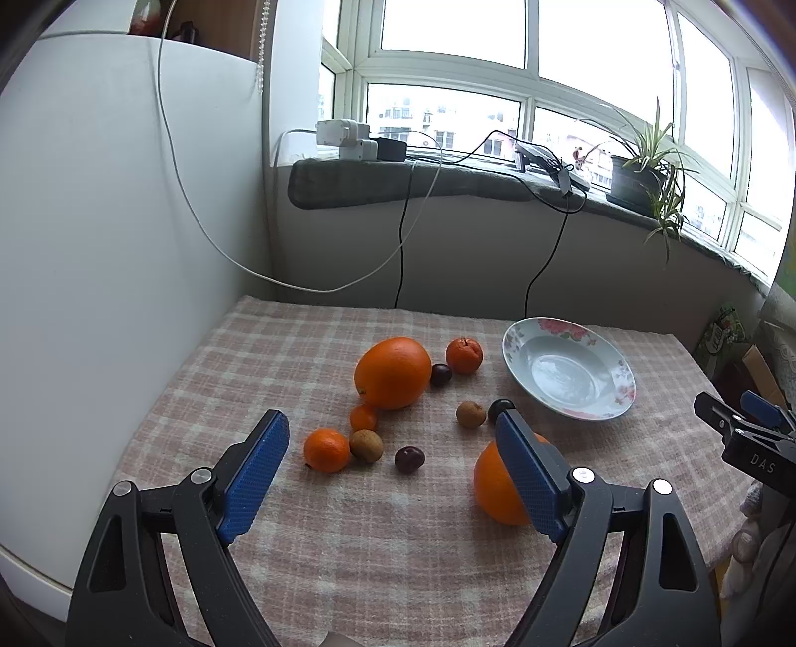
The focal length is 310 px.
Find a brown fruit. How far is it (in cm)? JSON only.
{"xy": [471, 414], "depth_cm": 26.6}
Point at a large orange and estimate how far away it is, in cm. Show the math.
Position in the image: (393, 374)
Endpoints: (357, 391), (428, 356)
Size in pixels = √((428 - 357)² + (391 - 356)²) = 79 px
Actual size ≈ 7.3 cm
Distance from the camera = focal length × actual size / size in pixels = 310 × 7.3 / 79 = 28.6 cm
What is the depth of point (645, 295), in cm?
52.7
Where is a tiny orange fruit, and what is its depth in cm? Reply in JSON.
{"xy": [327, 452], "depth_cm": 21.7}
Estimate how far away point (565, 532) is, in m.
0.06
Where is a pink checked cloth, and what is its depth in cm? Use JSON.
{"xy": [377, 556], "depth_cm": 17.2}
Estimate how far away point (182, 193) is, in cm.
27.0
